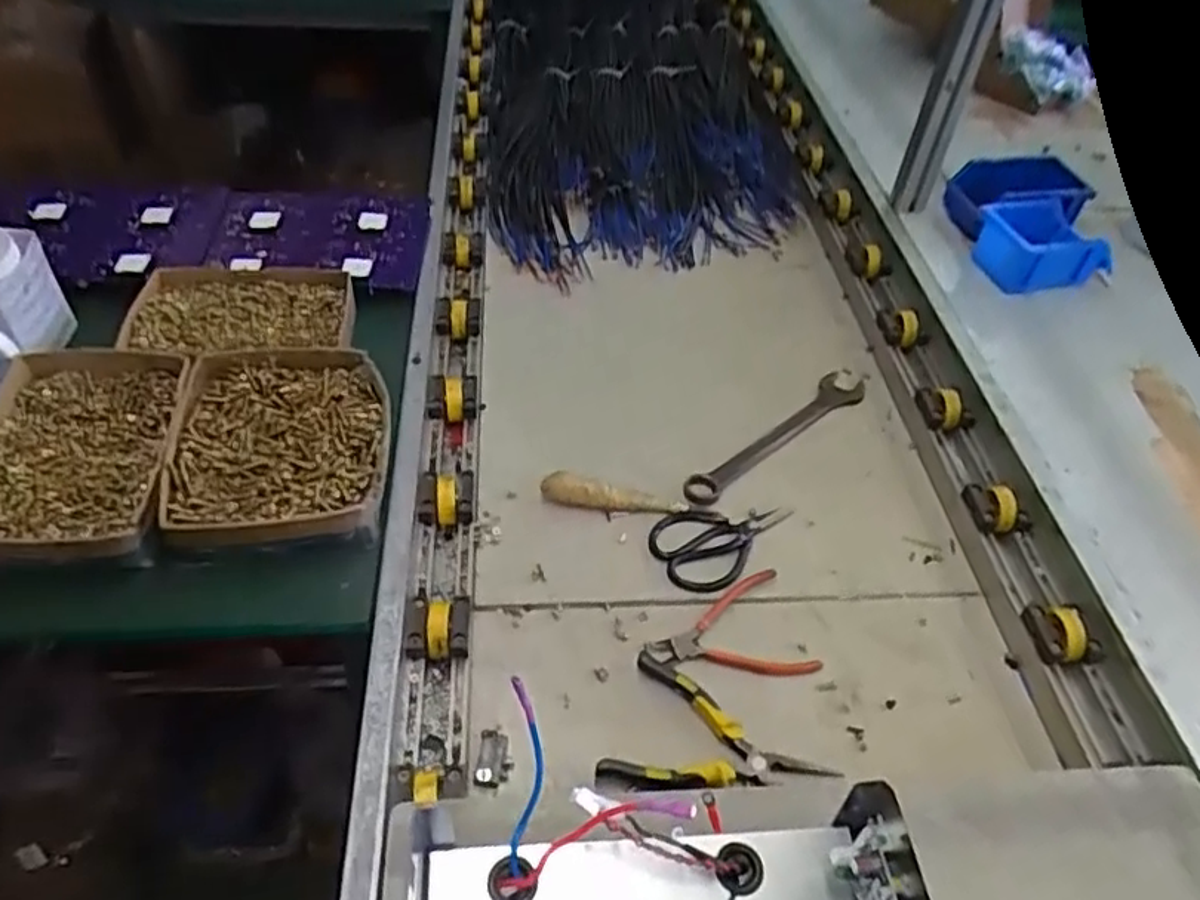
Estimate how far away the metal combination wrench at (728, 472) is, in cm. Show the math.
Opposite edges: (685, 499), (860, 377)
Real size across the view ≈ 24.4 cm
Size in pixels = √((860 − 685)² + (499 − 377)²) = 213 px
Focal length ≈ 850 px
Depth = focal length × real size / size in pixels = 850 × 24.4 / 213 = 97.4 cm
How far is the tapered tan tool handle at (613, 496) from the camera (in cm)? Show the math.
Opposite edges: (545, 476), (679, 511)
Real size across the view ≈ 14.3 cm
Size in pixels = √((679 − 545)² + (511 − 476)²) = 138 px
Depth = focal length × real size / size in pixels = 850 × 14.3 / 138 = 88.1 cm
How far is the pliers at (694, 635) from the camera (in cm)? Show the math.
Opposite edges: (657, 660), (821, 661)
Real size across the view ≈ 14.9 cm
Size in pixels = √((821 − 657)² + (661 − 660)²) = 164 px
Depth = focal length × real size / size in pixels = 850 × 14.9 / 164 = 77.2 cm
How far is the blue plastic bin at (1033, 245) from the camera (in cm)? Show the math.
Opposite edges: (971, 251), (1111, 251)
Real size across the view ≈ 18.2 cm
Size in pixels = 1111 − 971 = 140 px
Depth = focal length × real size / size in pixels = 850 × 18.2 / 140 = 110.5 cm
